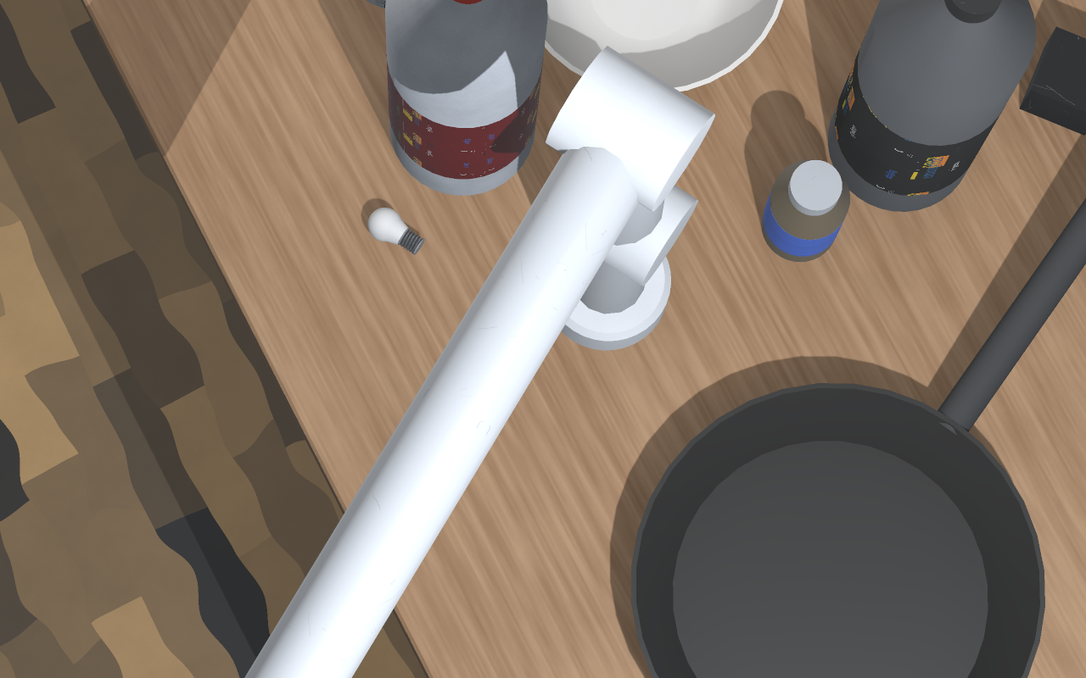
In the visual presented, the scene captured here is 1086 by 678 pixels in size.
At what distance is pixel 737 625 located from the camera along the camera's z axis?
6.947 ft

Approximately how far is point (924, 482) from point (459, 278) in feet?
0.990

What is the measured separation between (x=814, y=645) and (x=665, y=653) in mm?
92

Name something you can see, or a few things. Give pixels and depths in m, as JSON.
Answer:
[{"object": "bottle", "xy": [805, 210], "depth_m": 2.080}]

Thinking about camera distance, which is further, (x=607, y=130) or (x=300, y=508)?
(x=300, y=508)

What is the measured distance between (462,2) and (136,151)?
107.3 cm

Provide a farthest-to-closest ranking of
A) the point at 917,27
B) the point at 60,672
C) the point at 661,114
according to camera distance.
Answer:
the point at 60,672
the point at 917,27
the point at 661,114

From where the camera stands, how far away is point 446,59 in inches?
75.83

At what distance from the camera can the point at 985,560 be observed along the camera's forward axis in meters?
2.128

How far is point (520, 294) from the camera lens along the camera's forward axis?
172.2cm

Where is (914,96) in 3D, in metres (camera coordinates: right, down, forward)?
(0.200, -0.131, 1.949)

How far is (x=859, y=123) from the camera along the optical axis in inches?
81.30

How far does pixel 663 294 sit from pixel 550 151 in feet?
0.397

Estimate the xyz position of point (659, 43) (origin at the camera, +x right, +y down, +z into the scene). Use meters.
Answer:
(0.071, -0.179, 2.188)

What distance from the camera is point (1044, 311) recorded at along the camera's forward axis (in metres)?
2.107

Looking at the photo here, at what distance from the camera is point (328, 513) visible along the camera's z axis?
2.862 meters

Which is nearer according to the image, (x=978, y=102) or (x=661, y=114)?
(x=661, y=114)

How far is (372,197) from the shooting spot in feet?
7.111
